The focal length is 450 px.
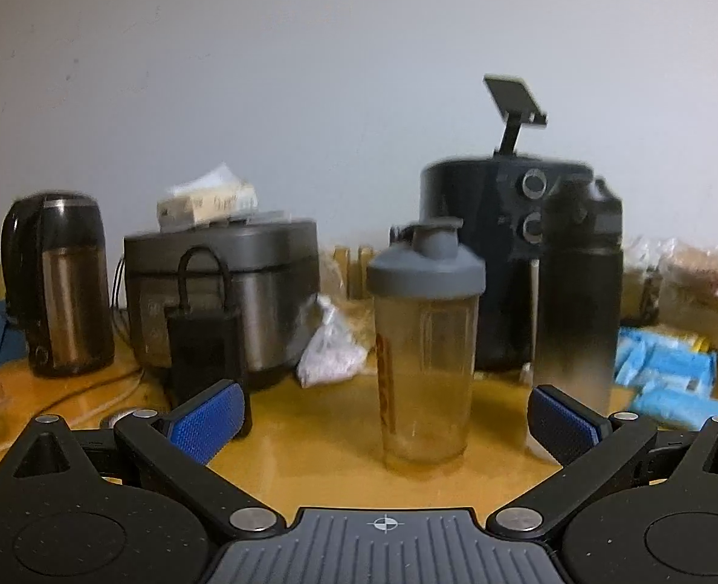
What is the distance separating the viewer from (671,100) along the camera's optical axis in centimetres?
90.7

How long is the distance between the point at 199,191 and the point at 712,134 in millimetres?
1287

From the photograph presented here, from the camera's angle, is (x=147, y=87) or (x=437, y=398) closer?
(x=437, y=398)

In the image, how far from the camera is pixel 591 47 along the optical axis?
0.900 meters

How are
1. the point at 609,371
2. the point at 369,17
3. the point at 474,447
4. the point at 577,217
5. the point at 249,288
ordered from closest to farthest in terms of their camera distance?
the point at 577,217
the point at 609,371
the point at 474,447
the point at 249,288
the point at 369,17

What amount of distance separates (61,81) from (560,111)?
4.396 feet

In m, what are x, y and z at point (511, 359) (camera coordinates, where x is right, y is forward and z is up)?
(0.204, 0.580, -0.092)

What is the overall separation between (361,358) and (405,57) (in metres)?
0.715

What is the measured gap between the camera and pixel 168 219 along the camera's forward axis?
570 mm

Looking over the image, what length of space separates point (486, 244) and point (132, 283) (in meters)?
0.456

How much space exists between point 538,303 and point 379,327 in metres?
0.135

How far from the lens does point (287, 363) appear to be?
573mm

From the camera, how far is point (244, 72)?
3.133ft

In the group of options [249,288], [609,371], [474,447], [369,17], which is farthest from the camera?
[369,17]

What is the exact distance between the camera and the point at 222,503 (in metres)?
0.067

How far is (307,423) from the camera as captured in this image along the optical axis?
1.521ft

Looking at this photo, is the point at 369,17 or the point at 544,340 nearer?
the point at 544,340

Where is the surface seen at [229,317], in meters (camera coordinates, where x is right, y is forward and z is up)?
(-0.120, 0.407, -0.024)

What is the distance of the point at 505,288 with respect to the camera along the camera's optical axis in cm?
55.5

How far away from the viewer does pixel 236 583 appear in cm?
4.8

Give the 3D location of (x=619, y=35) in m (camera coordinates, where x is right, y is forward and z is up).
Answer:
(0.671, 0.887, 0.669)

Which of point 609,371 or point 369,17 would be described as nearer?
point 609,371

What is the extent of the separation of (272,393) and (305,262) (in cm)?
18.5
